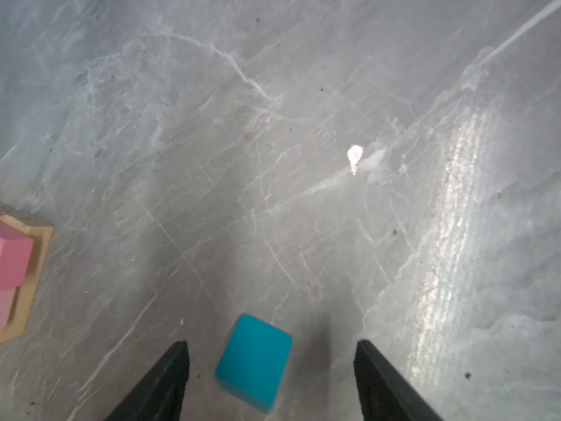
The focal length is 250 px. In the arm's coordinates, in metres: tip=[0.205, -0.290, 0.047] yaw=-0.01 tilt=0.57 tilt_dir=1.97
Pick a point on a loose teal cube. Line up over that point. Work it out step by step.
Loose teal cube: at (255, 361)
Going straight down, the gripper lands at: (287, 322)
Gap right in the image ≈ -0.013 m
Gap up in the image ≈ -0.013 m
Image right, in the arm's axes = (cos(yaw), sin(yaw)) = (cos(-0.01), sin(-0.01)) = (1.000, -0.010)
Image up, in the arm's axes = (-sin(yaw), cos(yaw)) = (0.010, 1.000)
Move = gap right · image right + gap up · image up = -0.013 · (1.000, -0.010) + (-0.013) · (0.010, 1.000) = (-0.013, -0.013) m
New position = tip + move = (0.205, -0.290) + (-0.013, -0.013) = (0.192, -0.303) m
Distance to move = √((-0.013)² + (-0.013)²) = 0.018 m
Lined up to begin with (within 0.02 m)? 0.018 < 0.02, so yes
